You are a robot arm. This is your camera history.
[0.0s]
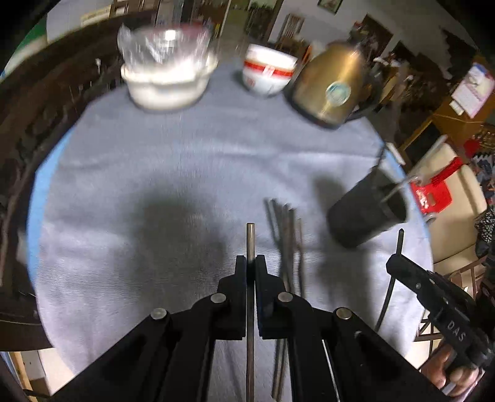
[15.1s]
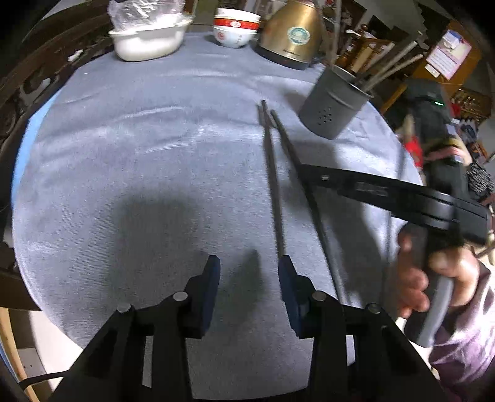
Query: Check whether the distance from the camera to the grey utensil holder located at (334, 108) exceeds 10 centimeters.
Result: Yes
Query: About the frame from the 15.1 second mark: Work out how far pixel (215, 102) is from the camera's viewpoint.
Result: Roughly 23.1 centimeters
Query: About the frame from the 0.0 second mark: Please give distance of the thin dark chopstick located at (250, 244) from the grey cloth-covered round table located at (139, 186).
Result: Roughly 17.6 centimeters
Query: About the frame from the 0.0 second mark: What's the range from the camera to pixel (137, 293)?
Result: Roughly 16.3 centimeters
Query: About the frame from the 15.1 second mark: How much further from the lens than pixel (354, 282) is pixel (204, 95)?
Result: Roughly 5.9 centimeters
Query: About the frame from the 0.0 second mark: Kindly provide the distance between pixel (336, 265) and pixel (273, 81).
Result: Roughly 37.6 centimeters
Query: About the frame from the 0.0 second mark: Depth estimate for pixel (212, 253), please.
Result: Roughly 20.5 centimeters
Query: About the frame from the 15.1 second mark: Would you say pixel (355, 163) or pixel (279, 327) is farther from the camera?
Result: Pixel (355, 163)
